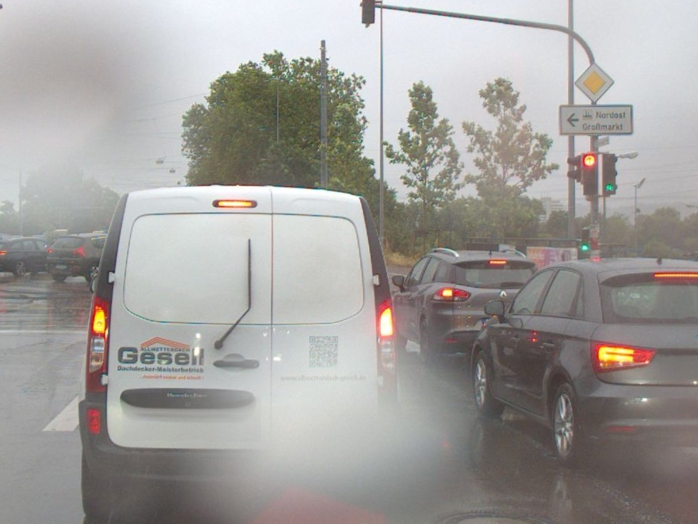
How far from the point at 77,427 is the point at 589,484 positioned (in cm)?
357

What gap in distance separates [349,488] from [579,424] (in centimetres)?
265

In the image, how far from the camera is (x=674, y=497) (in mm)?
7380

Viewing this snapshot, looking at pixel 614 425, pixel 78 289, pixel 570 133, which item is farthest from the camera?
pixel 570 133

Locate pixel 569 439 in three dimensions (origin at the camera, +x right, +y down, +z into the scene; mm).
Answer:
(1451, 1118, 7520)

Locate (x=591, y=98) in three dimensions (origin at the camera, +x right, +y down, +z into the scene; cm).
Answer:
(504, -324, 2362)

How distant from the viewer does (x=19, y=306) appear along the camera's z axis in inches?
218

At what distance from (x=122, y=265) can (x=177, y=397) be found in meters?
0.71

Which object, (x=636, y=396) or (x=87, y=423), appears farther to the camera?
(x=636, y=396)

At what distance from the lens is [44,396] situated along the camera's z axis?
18.3 feet

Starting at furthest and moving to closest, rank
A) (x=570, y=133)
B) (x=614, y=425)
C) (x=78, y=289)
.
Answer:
(x=570, y=133)
(x=614, y=425)
(x=78, y=289)

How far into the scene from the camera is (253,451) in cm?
570

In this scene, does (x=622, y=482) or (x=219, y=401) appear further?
(x=622, y=482)

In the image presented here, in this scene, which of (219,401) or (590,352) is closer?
(219,401)

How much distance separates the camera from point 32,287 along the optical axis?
5564 millimetres

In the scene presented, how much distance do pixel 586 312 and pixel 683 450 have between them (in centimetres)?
110

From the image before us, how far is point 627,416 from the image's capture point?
7432 mm

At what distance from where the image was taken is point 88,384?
567 cm

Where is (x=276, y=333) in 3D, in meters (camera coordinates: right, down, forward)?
(-0.38, 0.35, 5.76)

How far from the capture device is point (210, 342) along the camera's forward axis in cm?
570

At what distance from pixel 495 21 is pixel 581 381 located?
16989mm

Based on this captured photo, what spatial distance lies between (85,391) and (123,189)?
3.40ft

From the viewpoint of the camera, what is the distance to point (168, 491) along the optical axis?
560 centimetres
